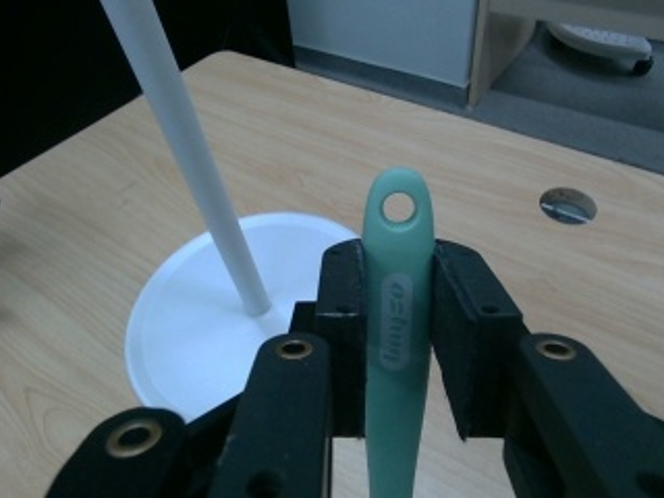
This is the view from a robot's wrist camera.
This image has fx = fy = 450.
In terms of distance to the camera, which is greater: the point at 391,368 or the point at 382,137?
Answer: point at 382,137
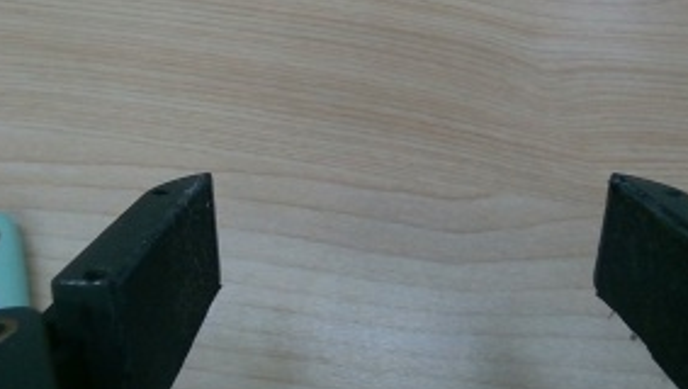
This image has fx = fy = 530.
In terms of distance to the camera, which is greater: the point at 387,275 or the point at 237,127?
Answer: point at 237,127
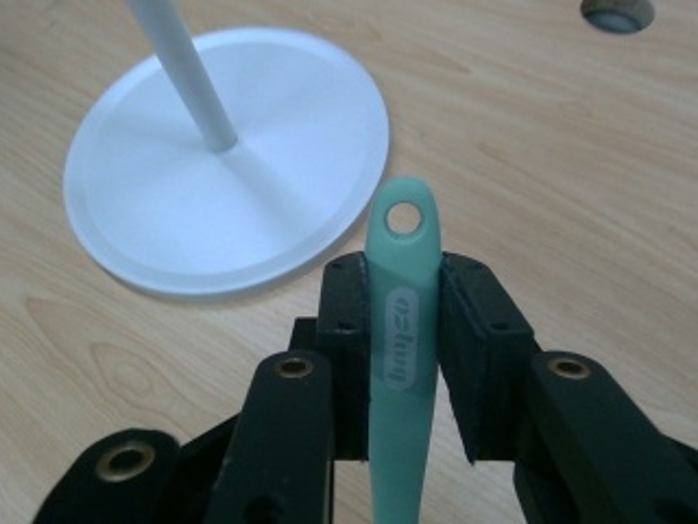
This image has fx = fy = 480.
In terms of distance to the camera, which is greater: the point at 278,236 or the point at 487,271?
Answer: point at 278,236
